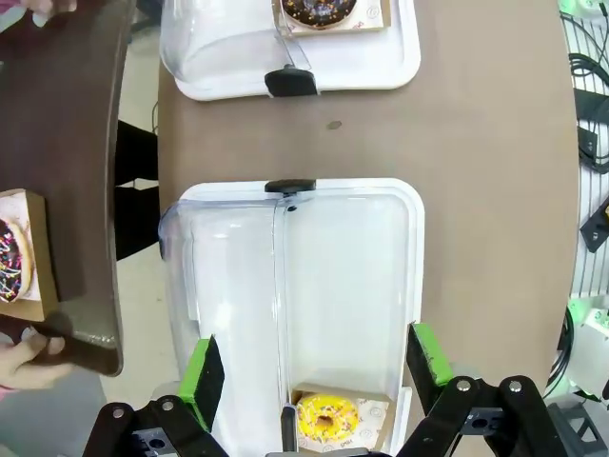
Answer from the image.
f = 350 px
Operator: If you stretched a string from the sprinkled donut at pixel column 12, row 258 straight to the spot at column 333, row 430, how long would it be?
A) 78.4 cm B) 44.9 cm
Robot: B
Operator: Looking at this photo, what's the depth of the spot at column 265, row 168?
A) 42.1 cm B) 21.4 cm
Robot: A
Operator: Is the sprinkled donut at pixel column 12, row 258 more than 60 cm from where the picture was taken?
A) No B) Yes
Robot: A
